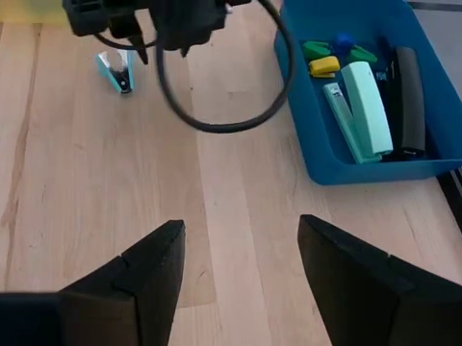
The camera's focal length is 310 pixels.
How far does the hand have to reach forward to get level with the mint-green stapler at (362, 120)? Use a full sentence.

The forward distance from the fingertips along the gripper's axis to the mint-green stapler at (362, 120) is 0.267 metres.

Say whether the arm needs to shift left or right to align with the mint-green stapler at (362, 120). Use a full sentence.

Aligning the TCP with the mint-green stapler at (362, 120) requires a shift to the right.

